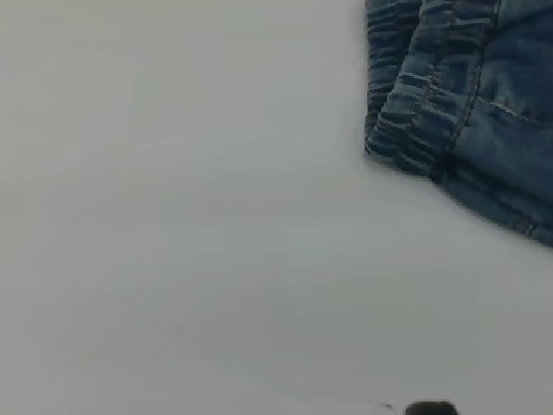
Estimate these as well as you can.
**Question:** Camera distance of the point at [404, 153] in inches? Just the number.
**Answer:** 18.2

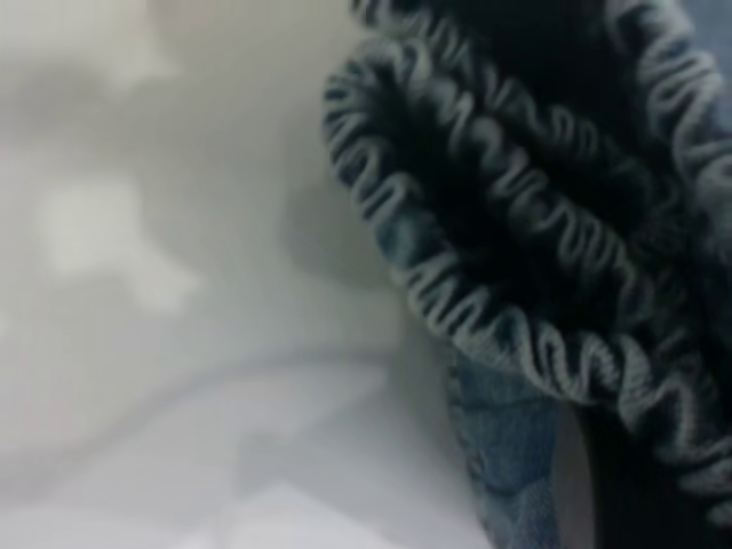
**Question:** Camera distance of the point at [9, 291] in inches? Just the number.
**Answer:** 5.5

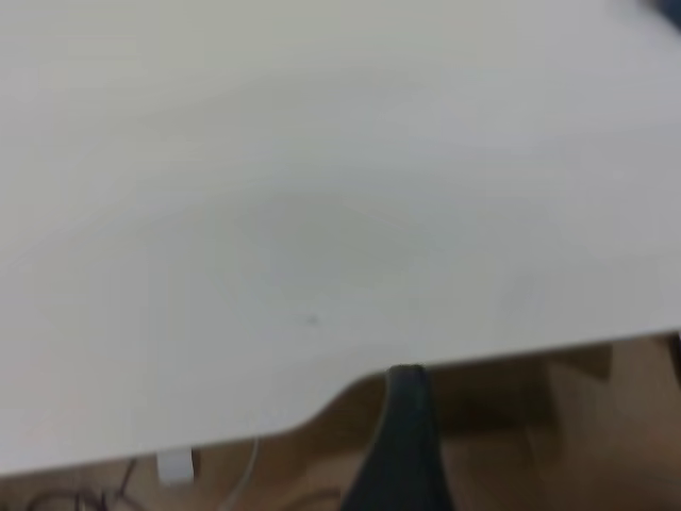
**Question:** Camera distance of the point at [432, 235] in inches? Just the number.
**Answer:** 16.3

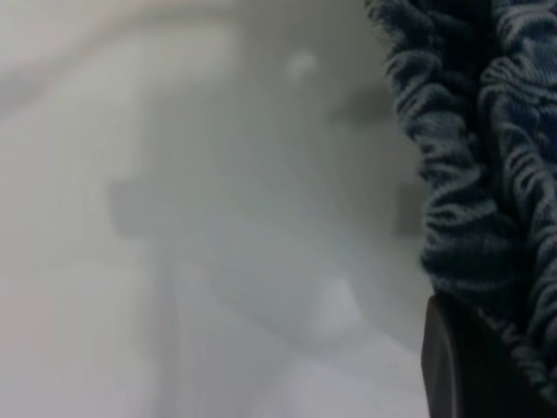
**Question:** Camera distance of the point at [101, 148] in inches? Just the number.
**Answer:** 6.3

